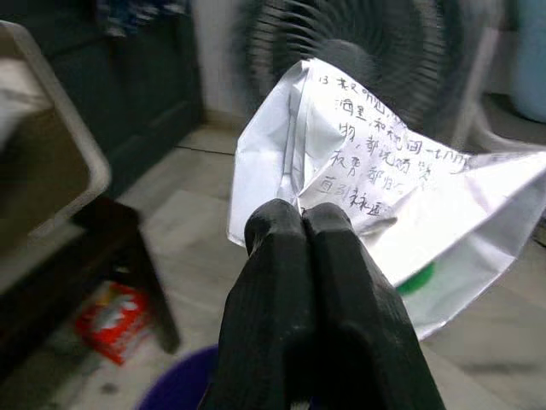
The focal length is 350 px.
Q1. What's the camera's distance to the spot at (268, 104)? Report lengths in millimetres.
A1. I'd say 129 mm.

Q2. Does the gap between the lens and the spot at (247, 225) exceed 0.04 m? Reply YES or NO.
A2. YES.

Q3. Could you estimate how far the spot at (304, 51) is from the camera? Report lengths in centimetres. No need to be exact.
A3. That's 36 cm.

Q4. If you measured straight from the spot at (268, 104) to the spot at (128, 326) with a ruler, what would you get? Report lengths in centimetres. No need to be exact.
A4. Roughly 80 cm in a straight line.

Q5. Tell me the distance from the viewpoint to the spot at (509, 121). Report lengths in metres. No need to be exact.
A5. Around 0.87 m.

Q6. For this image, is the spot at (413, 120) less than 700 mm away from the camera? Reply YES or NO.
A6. YES.

